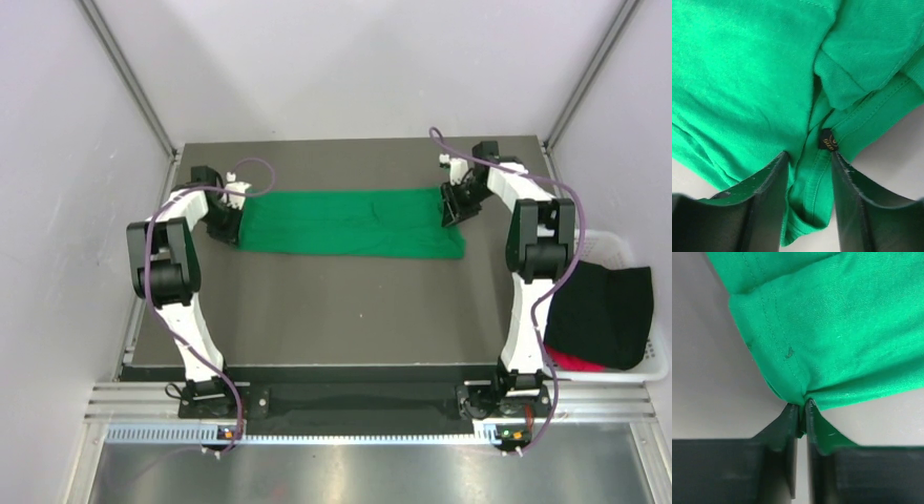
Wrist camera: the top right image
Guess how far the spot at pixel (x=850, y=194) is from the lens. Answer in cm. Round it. 8
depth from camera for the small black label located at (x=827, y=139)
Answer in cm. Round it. 14
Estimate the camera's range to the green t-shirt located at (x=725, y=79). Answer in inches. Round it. 6
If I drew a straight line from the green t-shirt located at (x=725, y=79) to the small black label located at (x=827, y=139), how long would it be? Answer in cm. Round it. 8
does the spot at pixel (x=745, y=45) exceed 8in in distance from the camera nope
